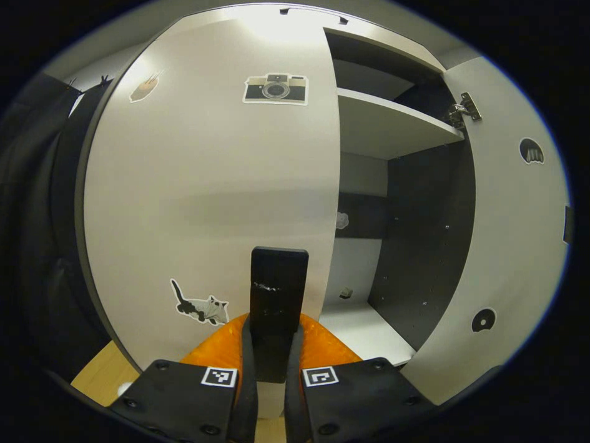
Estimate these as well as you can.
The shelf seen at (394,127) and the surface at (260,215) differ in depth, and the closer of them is the surface at (260,215).
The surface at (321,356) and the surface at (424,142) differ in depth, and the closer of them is the surface at (321,356).
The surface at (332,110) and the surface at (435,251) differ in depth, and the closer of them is the surface at (332,110).
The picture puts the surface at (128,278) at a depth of 13.8 centimeters.
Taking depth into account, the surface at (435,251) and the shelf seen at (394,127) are 24.7 centimeters apart.
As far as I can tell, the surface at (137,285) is 14.0 centimeters from the camera.
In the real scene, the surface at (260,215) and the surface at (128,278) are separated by 15.3 centimeters, point to point.
